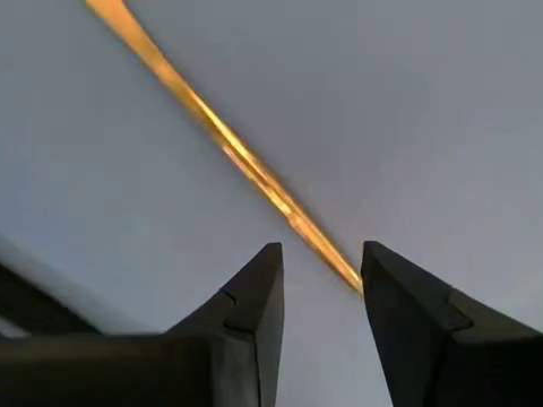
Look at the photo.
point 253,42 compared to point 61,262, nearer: point 253,42
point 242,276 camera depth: 8.0 cm
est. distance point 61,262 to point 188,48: 10.7 cm
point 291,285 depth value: 17.0 cm
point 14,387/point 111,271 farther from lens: point 111,271
